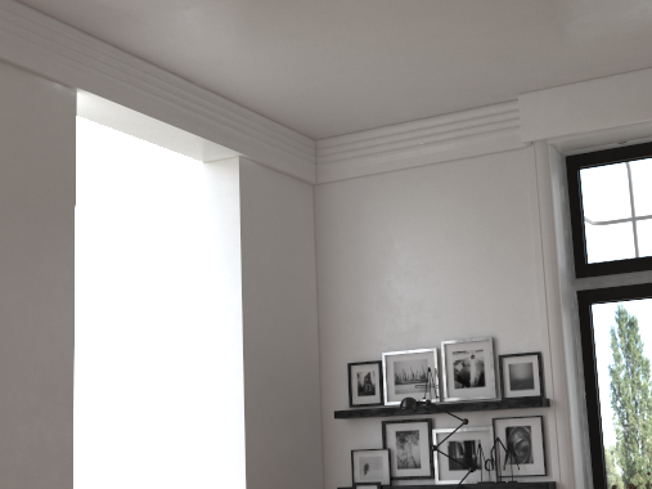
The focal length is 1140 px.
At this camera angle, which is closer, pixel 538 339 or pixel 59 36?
pixel 59 36

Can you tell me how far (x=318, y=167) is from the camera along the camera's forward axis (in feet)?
28.1

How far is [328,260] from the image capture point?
8429mm

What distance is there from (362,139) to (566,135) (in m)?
1.54

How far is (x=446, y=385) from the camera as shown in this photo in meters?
7.79

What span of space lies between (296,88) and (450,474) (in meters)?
2.77

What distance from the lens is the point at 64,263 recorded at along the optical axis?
6.06 m

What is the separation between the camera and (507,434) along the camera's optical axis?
7.53 m

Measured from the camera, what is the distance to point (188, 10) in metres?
6.14

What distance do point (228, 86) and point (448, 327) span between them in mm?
2230

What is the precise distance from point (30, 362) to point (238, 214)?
2.26 metres

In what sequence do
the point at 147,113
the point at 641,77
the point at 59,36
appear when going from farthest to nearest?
the point at 641,77, the point at 147,113, the point at 59,36

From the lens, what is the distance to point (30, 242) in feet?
19.2

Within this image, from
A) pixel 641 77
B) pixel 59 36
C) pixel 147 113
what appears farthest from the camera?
pixel 641 77

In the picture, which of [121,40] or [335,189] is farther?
[335,189]

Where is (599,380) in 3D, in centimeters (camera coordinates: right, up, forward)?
(181, -90, 760)

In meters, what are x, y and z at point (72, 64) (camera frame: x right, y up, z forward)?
(-1.39, 0.99, 6.23)

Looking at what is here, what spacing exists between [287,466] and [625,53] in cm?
349

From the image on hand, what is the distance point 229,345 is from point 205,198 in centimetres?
104

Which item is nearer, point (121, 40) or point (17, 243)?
point (17, 243)

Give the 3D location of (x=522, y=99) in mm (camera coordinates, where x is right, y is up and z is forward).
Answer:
(1326, 977, 7713)

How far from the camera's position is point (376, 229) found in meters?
8.27

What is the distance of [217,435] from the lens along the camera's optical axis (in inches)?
294
